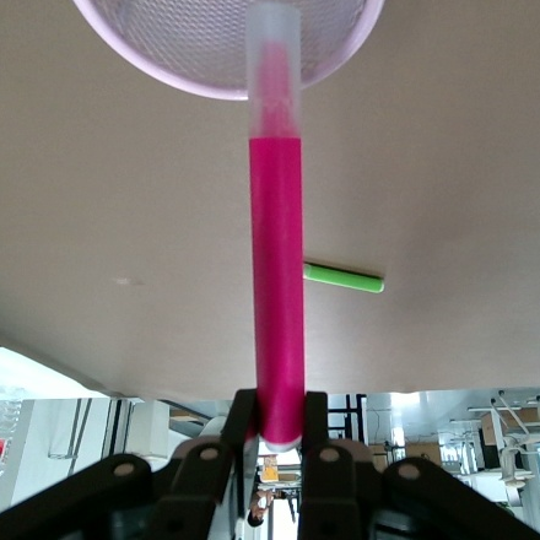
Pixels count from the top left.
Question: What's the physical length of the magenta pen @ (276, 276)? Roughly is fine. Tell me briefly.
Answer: The overall length of the magenta pen @ (276, 276) works out to 0.13 m.

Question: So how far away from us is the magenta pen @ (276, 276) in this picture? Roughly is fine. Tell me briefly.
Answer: The depth of the magenta pen @ (276, 276) is 0.14 m.

